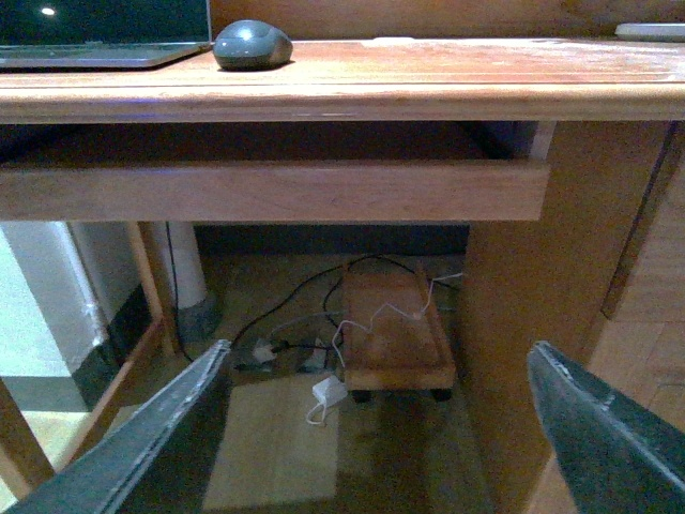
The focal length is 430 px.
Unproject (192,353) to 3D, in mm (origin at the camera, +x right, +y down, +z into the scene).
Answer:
(-388, 237, 1095)

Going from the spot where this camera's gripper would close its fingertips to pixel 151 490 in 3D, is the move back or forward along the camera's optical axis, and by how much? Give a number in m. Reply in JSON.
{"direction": "back", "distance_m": 0.034}

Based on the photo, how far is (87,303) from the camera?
3.041 ft

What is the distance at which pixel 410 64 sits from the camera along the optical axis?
38.8 centimetres

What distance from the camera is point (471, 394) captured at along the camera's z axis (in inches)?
36.52

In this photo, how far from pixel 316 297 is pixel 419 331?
1.195 ft

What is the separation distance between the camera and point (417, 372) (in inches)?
36.97

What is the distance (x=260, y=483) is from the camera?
844mm

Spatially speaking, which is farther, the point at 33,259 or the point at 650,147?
the point at 33,259

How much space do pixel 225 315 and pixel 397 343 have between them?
0.512 meters

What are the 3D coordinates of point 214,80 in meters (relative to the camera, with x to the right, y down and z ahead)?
(-0.101, -0.143, 0.334)

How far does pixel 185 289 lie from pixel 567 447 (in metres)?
1.084

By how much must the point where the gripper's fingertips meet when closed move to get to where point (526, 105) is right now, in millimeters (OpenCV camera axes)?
(121, -132, 197)

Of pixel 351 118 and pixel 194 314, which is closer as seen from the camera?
pixel 351 118

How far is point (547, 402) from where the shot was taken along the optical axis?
92mm

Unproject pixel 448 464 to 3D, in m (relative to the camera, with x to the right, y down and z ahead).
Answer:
(0.216, 0.411, 0.862)

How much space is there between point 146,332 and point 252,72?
861mm

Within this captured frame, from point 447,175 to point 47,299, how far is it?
85.4cm

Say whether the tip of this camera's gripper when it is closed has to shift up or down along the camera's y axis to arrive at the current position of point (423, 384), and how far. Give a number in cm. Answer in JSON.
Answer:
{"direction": "down", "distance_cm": 25.1}

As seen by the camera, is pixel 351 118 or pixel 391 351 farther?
pixel 391 351

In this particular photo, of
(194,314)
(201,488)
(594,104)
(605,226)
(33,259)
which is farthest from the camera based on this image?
(194,314)

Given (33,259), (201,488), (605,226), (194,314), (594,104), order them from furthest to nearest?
(194,314) → (33,259) → (605,226) → (594,104) → (201,488)

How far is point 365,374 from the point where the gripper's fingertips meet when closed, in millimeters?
871

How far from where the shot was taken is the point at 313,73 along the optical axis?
1.176 feet

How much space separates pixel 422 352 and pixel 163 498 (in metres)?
0.955

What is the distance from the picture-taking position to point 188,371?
0.087 meters

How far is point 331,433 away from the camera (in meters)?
0.922
